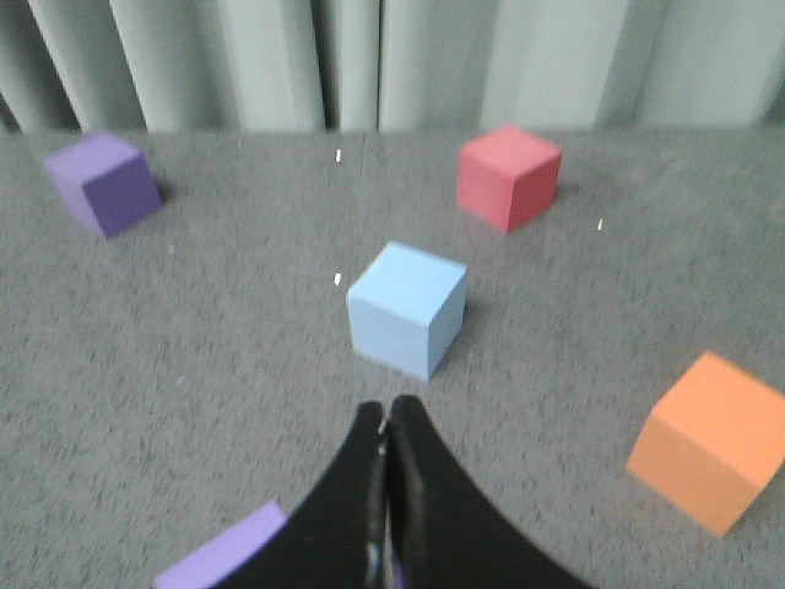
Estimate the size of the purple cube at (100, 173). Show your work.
Real size ~ 8.5 cm
Opposite edges: (82, 139), (128, 226)
Apparent size = sqrt((128 - 82)**2 + (226 - 139)**2) = 98 px
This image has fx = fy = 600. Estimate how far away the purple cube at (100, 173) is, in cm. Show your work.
Depth = focal length * real size / apparent size = 600 * 8.5 / 98 = 52.0 cm
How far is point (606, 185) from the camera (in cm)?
56.5
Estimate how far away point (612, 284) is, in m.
0.474
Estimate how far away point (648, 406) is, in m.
0.394
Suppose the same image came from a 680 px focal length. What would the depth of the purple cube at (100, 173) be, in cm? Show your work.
Depth = focal length * real size / apparent size = 680 * 8.5 / 98 = 59.0 cm
